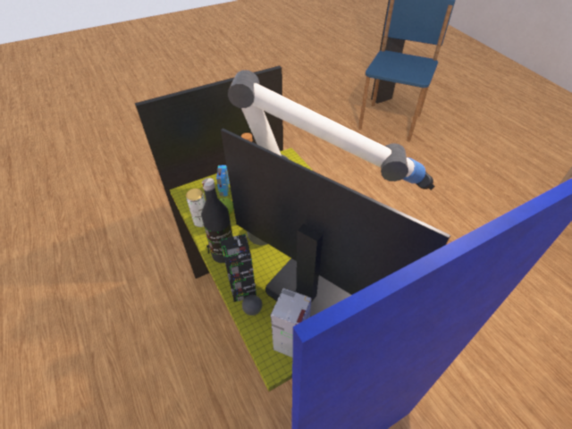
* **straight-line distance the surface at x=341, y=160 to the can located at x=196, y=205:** 164 cm
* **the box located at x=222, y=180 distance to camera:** 127 cm
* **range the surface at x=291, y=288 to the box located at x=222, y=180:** 46 cm
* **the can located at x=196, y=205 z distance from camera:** 114 cm
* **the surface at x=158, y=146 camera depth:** 132 cm
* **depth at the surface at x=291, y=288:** 105 cm
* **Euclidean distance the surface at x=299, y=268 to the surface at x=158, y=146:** 73 cm
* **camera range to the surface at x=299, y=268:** 95 cm
